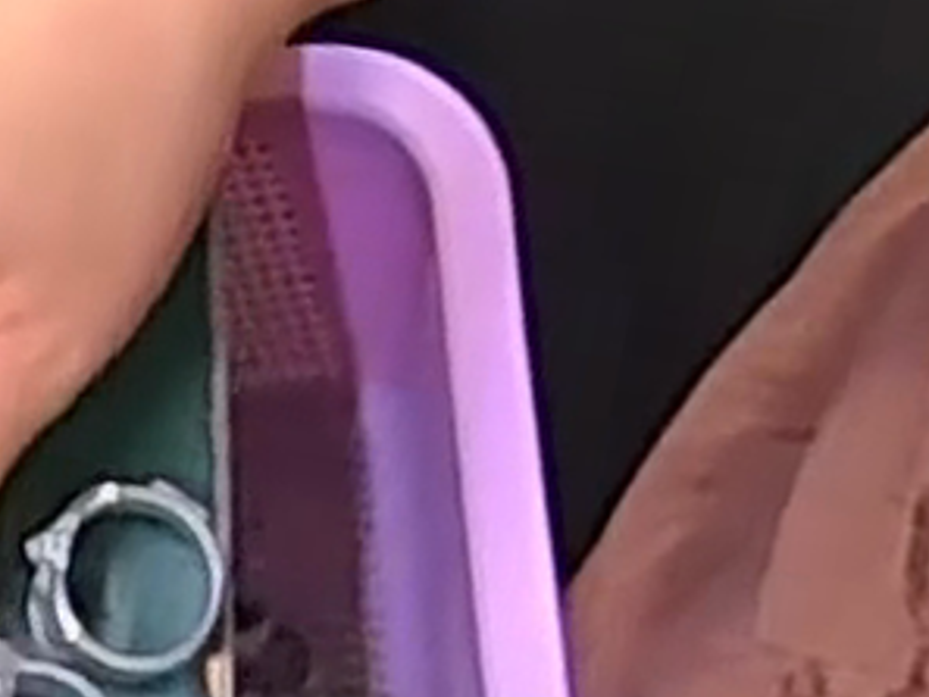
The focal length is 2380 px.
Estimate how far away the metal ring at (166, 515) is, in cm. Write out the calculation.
Opposite edges: (28, 580), (228, 580)
True size ≈ 2.5 cm
Size in the image = 228 − 28 = 200 px
Depth = focal length × true size / size in the image = 2380 × 2.5 / 200 = 29.8 cm
